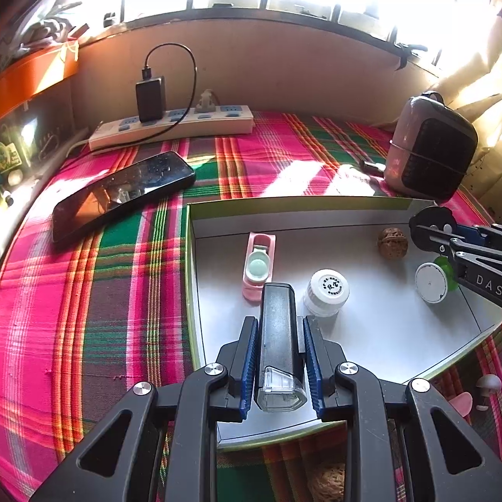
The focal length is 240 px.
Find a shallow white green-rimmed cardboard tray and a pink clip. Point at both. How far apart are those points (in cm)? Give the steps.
Shallow white green-rimmed cardboard tray: at (402, 337), depth: about 15.3 cm
Pink clip: at (260, 246), depth: about 15.5 cm
Gap across the image: about 12.2 cm
Depth gap = 15.5 - 15.3 = 0.2 cm
Distance = sqrt(gap across the image^2 + depth gap^2) = sqrt(12.2^2 + 0.2^2) = 12.2 cm
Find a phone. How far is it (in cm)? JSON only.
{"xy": [162, 175], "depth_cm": 20.7}
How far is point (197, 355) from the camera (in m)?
0.10
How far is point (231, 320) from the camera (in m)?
0.14
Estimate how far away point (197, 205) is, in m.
0.15
